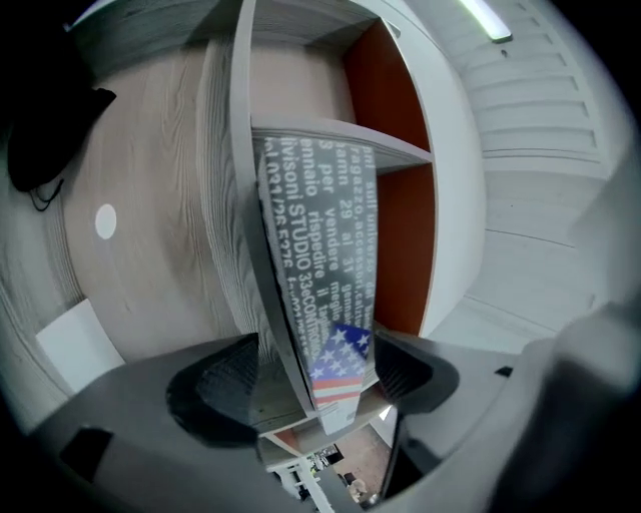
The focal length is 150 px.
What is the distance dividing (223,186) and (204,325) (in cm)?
20.5

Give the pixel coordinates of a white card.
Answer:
[70, 342]

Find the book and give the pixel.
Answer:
(321, 260)

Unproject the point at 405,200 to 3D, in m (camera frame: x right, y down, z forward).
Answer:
(0.127, -0.085, 0.203)

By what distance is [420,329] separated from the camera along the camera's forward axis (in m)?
0.223

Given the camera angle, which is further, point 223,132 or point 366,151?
point 223,132

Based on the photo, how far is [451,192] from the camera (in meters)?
0.480

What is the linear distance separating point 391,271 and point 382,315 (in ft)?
0.353

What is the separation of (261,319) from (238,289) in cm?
6.3

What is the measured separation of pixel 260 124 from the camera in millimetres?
70

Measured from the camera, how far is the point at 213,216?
0.168 metres

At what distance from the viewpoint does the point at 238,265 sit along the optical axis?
0.194 meters

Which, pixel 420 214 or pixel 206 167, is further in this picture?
pixel 420 214

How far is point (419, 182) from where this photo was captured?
0.175 meters

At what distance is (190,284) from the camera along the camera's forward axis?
17.4 cm

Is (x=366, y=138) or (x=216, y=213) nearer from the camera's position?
(x=366, y=138)

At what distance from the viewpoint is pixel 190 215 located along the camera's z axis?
15.8 centimetres

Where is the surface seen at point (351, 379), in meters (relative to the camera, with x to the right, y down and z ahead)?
(0.017, 0.069, 0.071)

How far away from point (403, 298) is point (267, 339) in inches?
9.78
